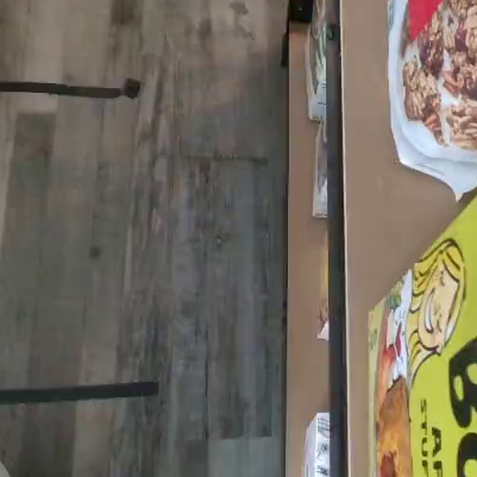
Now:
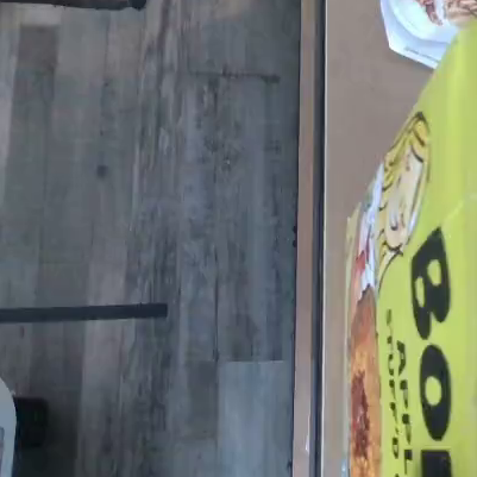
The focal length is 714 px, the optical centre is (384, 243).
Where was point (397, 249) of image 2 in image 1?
[434, 349]
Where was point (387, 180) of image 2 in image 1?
[418, 287]
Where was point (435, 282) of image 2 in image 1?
[475, 381]
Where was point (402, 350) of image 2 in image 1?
[437, 435]
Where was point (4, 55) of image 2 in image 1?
[0, 141]
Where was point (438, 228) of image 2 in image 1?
[476, 338]
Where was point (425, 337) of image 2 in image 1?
[464, 426]
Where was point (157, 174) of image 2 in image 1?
[149, 254]
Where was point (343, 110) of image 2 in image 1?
[361, 216]
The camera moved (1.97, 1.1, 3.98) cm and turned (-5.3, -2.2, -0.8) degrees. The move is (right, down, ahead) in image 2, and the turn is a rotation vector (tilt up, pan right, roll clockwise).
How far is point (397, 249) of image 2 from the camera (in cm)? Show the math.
Same point in image 1: (434, 349)
Lens distortion: small
With the camera's turn undone = (434, 349) rotated by (5.3, 2.2, 0.8) degrees = (460, 283)
Parallax in x = 460 - 397 = 63 px
Pixels from centre = 460 - 384 = 76 px
Depth = (focal length × move right - pixels from centre × move ahead) / parallax = (714 × 1.97 - 76 × 3.98) / 63 = (1406.58 - 302.48) / 63 = 1104.1 / 63 = 17.5 cm
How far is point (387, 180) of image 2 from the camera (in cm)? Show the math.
Same point in image 1: (418, 287)
Lens distortion: small
With the camera's turn undone = (418, 287) rotated by (5.3, 2.2, 0.8) degrees = (445, 222)
Parallax in x = 445 - 387 = 58 px
Pixels from centre = 445 - 384 = 61 px
Depth = (focal length × move right - pixels from centre × move ahead) / parallax = (714 × 1.97 - 61 × 3.98) / 58 = (1406.58 - 242.78) / 58 = 1163.8 / 58 = 20.1 cm
